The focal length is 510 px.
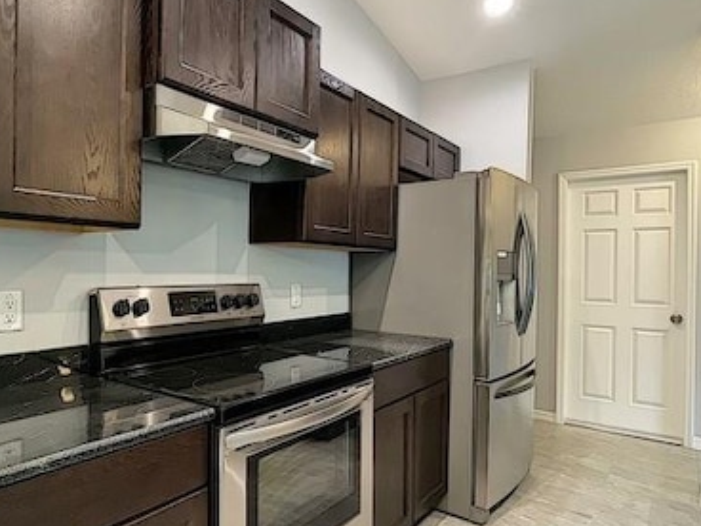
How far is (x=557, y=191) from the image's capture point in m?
4.65

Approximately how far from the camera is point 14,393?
1429 mm

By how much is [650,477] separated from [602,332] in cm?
133

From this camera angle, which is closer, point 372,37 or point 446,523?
point 446,523

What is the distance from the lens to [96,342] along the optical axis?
1744 mm

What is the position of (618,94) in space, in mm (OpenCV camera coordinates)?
(1960, -1246, 3968)

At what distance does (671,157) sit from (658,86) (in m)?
0.66

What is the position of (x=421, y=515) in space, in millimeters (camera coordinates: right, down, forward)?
(343, 1258, 2584)

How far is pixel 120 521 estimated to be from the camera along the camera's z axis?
1142 millimetres

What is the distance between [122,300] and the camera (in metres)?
1.80

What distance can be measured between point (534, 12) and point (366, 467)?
9.17 feet

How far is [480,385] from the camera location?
8.97ft

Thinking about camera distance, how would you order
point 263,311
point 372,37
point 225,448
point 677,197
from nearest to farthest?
point 225,448 → point 263,311 → point 372,37 → point 677,197

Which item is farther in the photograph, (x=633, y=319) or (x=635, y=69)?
(x=633, y=319)

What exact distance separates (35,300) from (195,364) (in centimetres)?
61

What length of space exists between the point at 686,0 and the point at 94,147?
322 centimetres

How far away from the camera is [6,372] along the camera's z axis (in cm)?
150

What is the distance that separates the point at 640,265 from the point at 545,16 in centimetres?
224

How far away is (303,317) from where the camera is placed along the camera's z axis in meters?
2.79

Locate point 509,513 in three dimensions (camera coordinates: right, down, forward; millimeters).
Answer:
(863, 1384, 2901)

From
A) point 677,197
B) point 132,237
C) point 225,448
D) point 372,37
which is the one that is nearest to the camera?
point 225,448

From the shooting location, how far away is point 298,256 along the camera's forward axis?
2.74 m

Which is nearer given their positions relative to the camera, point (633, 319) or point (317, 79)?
point (317, 79)
